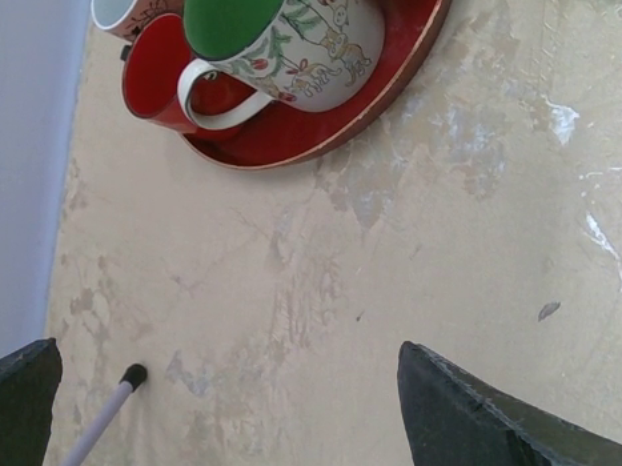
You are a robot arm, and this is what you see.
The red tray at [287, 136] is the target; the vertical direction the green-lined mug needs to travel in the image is down.
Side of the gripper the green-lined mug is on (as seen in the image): right
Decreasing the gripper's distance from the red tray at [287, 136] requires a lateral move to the right.
